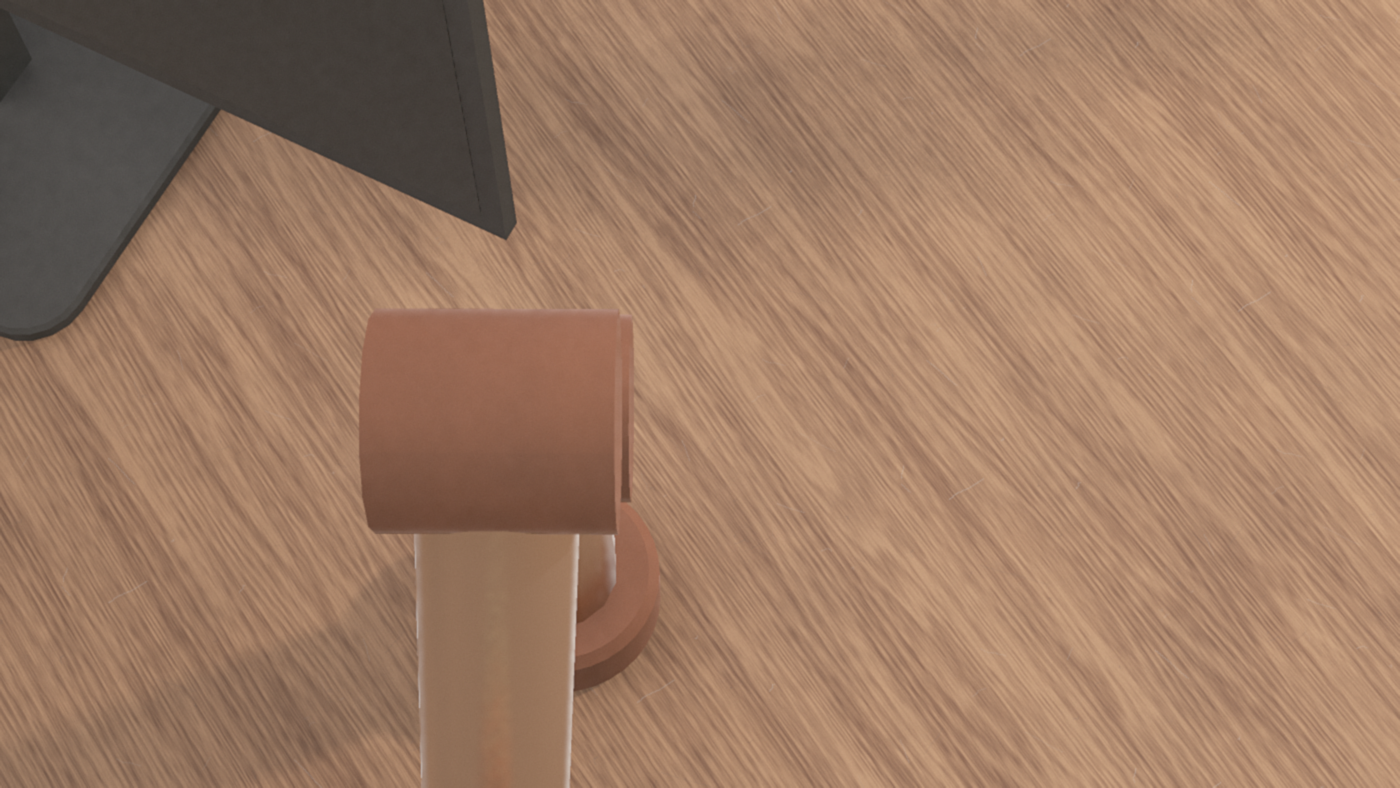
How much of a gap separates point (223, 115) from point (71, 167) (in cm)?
6.8

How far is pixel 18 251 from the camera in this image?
94.0 centimetres

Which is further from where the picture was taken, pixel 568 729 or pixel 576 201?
pixel 576 201

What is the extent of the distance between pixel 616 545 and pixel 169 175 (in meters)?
0.264

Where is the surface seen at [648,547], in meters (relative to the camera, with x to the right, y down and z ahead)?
(-0.020, 0.059, 0.862)

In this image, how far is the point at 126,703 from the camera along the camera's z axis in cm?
87.2

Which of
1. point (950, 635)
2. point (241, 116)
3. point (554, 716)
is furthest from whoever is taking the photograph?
point (950, 635)

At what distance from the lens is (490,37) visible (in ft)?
3.262

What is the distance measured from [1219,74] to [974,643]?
0.941 feet

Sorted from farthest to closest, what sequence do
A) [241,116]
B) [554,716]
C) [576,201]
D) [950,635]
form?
[576,201]
[950,635]
[241,116]
[554,716]

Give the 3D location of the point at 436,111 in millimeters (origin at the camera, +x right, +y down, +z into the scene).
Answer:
(-87, -93, 744)

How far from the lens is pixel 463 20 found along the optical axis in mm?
681

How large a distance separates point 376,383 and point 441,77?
0.181m

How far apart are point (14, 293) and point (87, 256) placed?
0.109 ft

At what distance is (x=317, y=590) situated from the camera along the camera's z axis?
89.1cm

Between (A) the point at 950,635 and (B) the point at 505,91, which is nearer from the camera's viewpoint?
(A) the point at 950,635

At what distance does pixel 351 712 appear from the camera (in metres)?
0.871

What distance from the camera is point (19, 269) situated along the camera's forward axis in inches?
36.86

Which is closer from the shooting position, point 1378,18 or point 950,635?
point 950,635

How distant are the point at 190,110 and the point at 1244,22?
1.521 feet

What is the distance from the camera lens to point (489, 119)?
73.5cm

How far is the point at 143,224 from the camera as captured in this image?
3.137 ft

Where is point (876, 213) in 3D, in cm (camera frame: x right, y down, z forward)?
(7.5, -7.7, 95.9)
